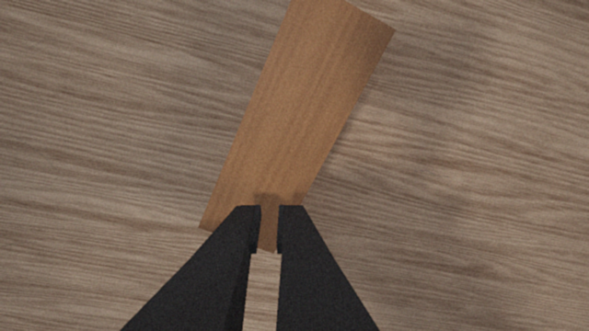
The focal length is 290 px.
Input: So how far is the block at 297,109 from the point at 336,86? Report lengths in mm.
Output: 16
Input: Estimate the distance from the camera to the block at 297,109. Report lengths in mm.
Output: 105
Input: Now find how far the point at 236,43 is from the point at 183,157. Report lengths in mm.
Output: 58
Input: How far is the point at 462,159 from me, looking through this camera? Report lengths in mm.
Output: 145
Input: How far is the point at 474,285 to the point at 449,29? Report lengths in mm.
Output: 151
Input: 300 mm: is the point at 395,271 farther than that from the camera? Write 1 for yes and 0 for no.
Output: 0
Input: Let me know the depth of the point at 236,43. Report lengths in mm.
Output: 120
